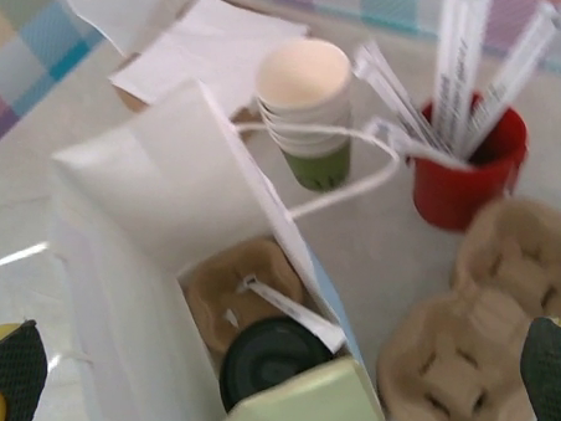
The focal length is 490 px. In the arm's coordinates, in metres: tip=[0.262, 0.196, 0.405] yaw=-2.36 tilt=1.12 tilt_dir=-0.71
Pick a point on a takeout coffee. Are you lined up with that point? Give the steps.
Takeout coffee: at (271, 358)
Going straight down, the gripper lands: below the picture
Error right in the picture: about -0.051 m
Error up in the picture: about 0.075 m
Picture right, in the arm's axes = (cos(yaw), sin(yaw)) = (cos(-2.36), sin(-2.36)) = (-0.710, -0.704)
Picture up, in the arm's axes = (-sin(yaw), cos(yaw)) = (0.704, -0.710)
Move = error right * picture right + error up * picture up = -0.051 * (-0.710, -0.704) + 0.075 * (0.704, -0.710) = (0.089, -0.017) m
Target = tip + move = (0.262, 0.196) + (0.089, -0.017) = (0.351, 0.179) m
Distance to move = sqrt(0.089^2 + (-0.017)^2) = 0.091 m
Lined up (within 0.02 m)? 0.091 >= 0.02, so no
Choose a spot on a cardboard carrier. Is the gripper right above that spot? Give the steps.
Cardboard carrier: at (237, 292)
Going straight down, the gripper lands: below the picture
Error right in the picture: about -0.109 m
Error up in the picture: about 0.177 m
Picture right, in the arm's axes = (cos(yaw), sin(yaw)) = (cos(-2.36), sin(-2.36)) = (-0.710, -0.704)
Picture up, in the arm's axes = (-sin(yaw), cos(yaw)) = (0.704, -0.710)
Move = error right * picture right + error up * picture up = -0.109 * (-0.710, -0.704) + 0.177 * (0.704, -0.710) = (0.202, -0.049) m
Target = tip + move = (0.262, 0.196) + (0.202, -0.049) = (0.464, 0.147) m
Distance to move = sqrt(0.202^2 + (-0.049)^2) = 0.208 m
Lined up (within 0.02 m)? 0.208 >= 0.02, so no
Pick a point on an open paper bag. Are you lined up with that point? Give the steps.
Open paper bag: at (132, 236)
Going straight down, the gripper lands: below the picture
Error right in the picture: about -0.166 m
Error up in the picture: about 0.172 m
Picture right, in the arm's axes = (cos(yaw), sin(yaw)) = (cos(-2.36), sin(-2.36)) = (-0.710, -0.704)
Picture up, in the arm's axes = (-sin(yaw), cos(yaw)) = (0.704, -0.710)
Move = error right * picture right + error up * picture up = -0.166 * (-0.710, -0.704) + 0.172 * (0.704, -0.710) = (0.239, -0.005) m
Target = tip + move = (0.262, 0.196) + (0.239, -0.005) = (0.501, 0.191) m
Distance to move = sqrt(0.239^2 + (-0.005)^2) = 0.239 m
Lined up (within 0.02 m)? 0.239 >= 0.02, so no
